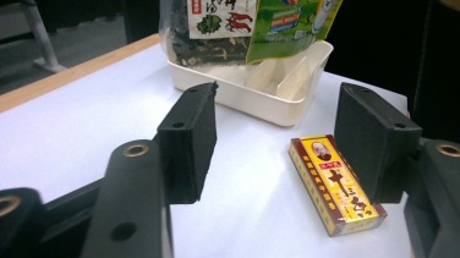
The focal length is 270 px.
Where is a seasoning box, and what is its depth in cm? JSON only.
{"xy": [348, 214], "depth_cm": 25.3}
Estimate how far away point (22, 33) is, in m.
1.413
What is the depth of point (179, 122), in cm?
8.0
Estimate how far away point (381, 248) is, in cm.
25.4
